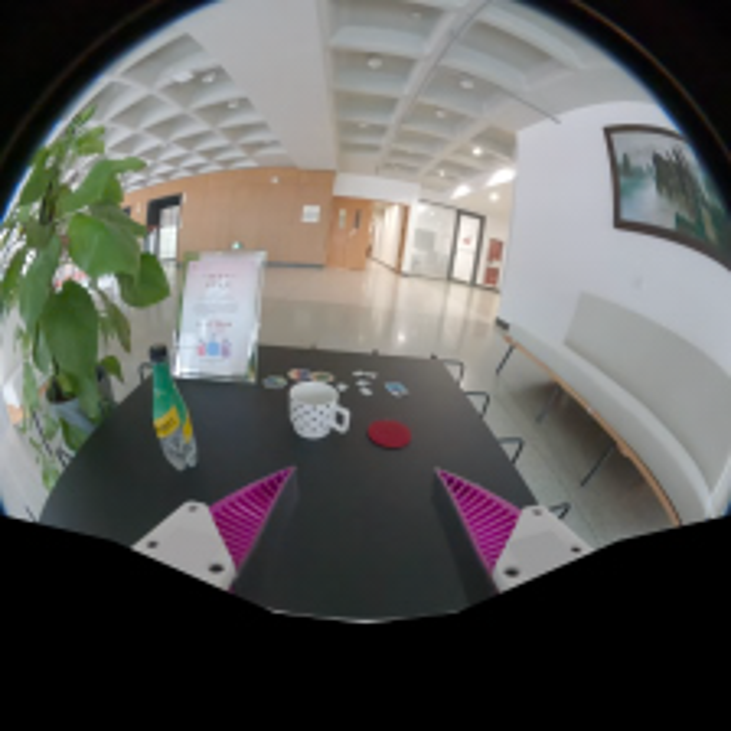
Would a leftward swipe starting at the slim green plastic bottle near column 171, row 416, as seen by the camera, head toward the white patterned ceramic mug near column 314, row 409?
=> no
Would the camera flash's light be weaker by the time it reached the slim green plastic bottle near column 171, row 416 than at the white patterned ceramic mug near column 314, row 409?
=> no
If a fog effect that thickens with distance were added to this image, which of the slim green plastic bottle near column 171, row 416 or the white patterned ceramic mug near column 314, row 409 would look more washed out?
=> the white patterned ceramic mug
If a sheet were pulled sideways across the picture so it covered the white patterned ceramic mug near column 314, row 409 before the slim green plastic bottle near column 171, row 416, which side would it come from, left or right?
=> right
